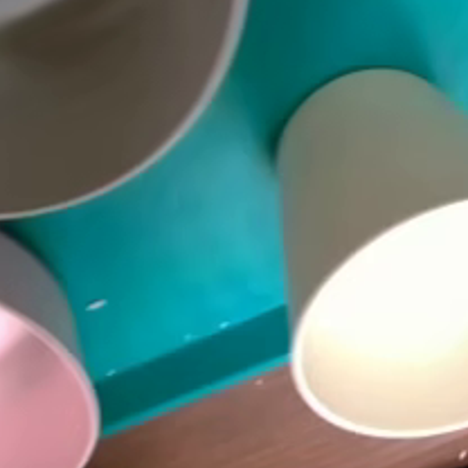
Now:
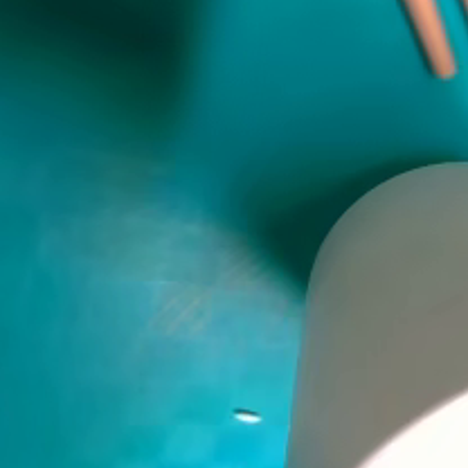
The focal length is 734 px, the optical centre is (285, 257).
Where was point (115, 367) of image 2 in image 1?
[253, 160]
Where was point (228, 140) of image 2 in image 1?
[358, 3]
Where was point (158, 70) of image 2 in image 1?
out of view
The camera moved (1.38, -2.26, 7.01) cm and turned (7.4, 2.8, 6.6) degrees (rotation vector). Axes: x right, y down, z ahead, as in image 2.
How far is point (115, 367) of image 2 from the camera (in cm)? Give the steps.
Same point in image 1: (253, 160)
Lens distortion: small
With the camera's turn undone = (253, 160) rotated by (-7.4, -2.8, -6.6) degrees = (212, 261)
Parallax in y = 261 - 367 = -106 px
Pixels from centre = 261 - 257 = 4 px
Depth = (focal length · move down - pixels from centre · move ahead) / parallax = (734 · (-2.26) - 4 · 7.01) / (-106) = (-1658.84 - 28.04) / (-106) = -1686.88 / (-106) = 15.9 cm
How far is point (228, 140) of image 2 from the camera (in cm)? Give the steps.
Same point in image 1: (358, 3)
Lens distortion: small
With the camera's turn undone = (358, 3) rotated by (-7.4, -2.8, -6.6) degrees = (297, 101)
Parallax in x = 297 - 228 = 69 px
Pixels from centre = 297 - 285 = 12 px
Depth = (focal length · move right - pixels from centre · move ahead) / parallax = (734 · 1.38 - 12 · 7.01) / 69 = (1012.92 - 84.12) / 69 = 928.8 / 69 = 13.5 cm
